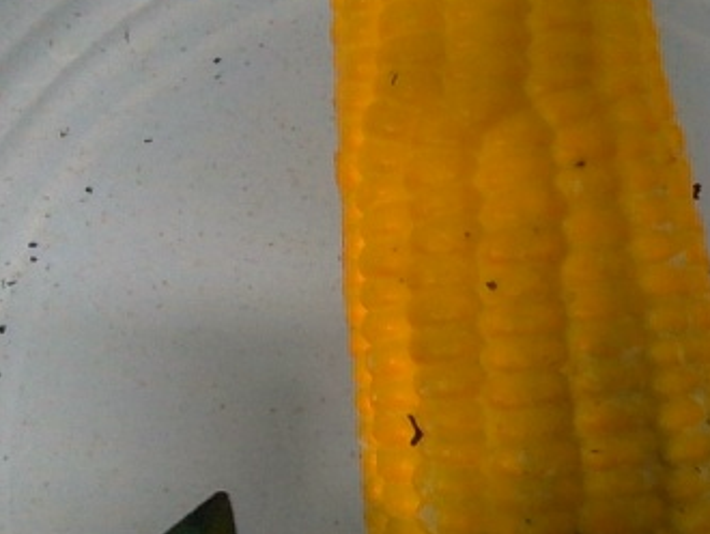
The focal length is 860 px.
Operator: At what distance from the camera does the spot at (661, 209) appear (centimeters)?
Robot: about 9.1 cm
Operator: What is the depth value of the spot at (474, 33) (centimeters)?
Robot: about 9.4 cm
Operator: Is the distance from the camera to the spot at (427, 134) greater than the distance to the spot at (270, 95)?
Robot: no
Operator: Determine whether the spot at (54, 526) is located at a distance greater than 6 cm from the camera.
Robot: yes
Operator: Please report the distance between the lens and the spot at (287, 143). Give it in centimeters.
Robot: about 14.0 cm
